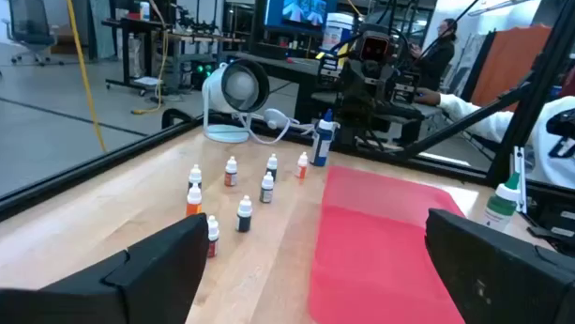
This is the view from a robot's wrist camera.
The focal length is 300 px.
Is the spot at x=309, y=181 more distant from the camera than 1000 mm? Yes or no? no
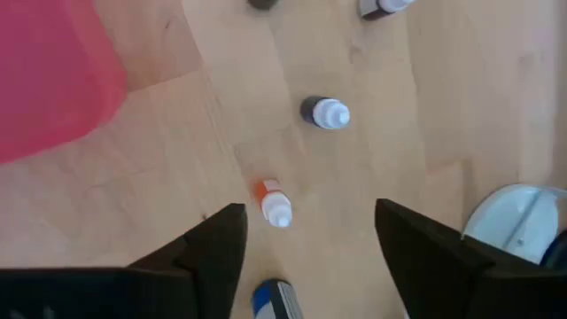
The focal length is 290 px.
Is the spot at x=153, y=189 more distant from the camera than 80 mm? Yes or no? yes
